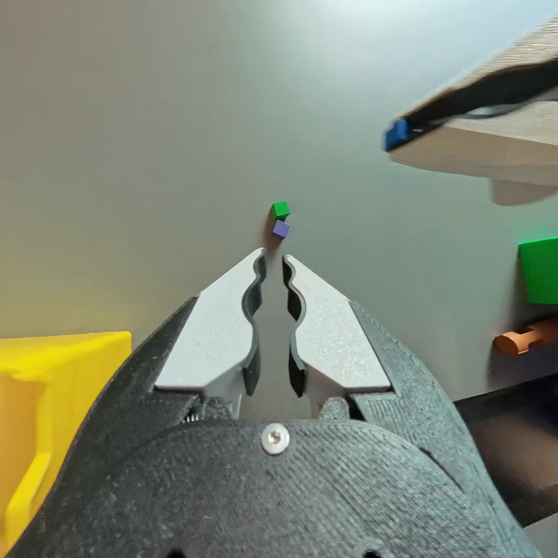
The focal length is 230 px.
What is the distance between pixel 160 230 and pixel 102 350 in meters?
0.086

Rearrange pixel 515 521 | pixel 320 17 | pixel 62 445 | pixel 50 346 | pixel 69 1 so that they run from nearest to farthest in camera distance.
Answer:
pixel 515 521
pixel 62 445
pixel 50 346
pixel 69 1
pixel 320 17

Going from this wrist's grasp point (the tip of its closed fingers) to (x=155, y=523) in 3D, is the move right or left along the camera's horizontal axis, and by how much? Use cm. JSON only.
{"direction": "left", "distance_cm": 2.1}

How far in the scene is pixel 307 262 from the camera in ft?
0.606

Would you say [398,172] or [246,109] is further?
[398,172]

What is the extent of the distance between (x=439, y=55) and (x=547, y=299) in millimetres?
252

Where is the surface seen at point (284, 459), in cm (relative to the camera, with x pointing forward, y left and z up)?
(4.7, -0.1, -3.6)

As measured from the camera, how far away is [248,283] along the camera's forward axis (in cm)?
10.5

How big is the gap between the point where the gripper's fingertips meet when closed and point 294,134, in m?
0.108

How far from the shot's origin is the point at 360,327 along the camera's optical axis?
0.083m

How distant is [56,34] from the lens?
0.154 m

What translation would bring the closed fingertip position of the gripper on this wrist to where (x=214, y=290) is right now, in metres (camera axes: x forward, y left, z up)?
(-0.052, 0.027, -0.019)

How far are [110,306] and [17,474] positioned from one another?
10.4 centimetres

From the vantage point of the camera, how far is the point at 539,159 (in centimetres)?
8.2

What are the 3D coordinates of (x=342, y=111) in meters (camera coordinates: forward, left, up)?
(0.199, -0.054, 0.142)

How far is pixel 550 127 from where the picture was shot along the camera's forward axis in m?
0.078

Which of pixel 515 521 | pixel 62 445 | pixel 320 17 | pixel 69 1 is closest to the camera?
pixel 515 521

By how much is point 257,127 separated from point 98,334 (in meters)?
0.181

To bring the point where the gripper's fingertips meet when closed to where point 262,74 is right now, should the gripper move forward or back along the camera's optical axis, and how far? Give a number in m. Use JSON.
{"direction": "forward", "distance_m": 0.032}

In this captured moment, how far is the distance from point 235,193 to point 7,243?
0.469 ft

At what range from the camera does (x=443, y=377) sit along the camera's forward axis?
205 millimetres

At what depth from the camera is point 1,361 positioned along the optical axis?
0.210 ft

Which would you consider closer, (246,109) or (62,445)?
(62,445)

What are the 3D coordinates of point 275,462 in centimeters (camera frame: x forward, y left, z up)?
(4.7, 0.1, -3.7)

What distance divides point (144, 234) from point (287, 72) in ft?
0.559

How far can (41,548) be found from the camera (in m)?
0.039

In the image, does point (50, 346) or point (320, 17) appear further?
point (320, 17)
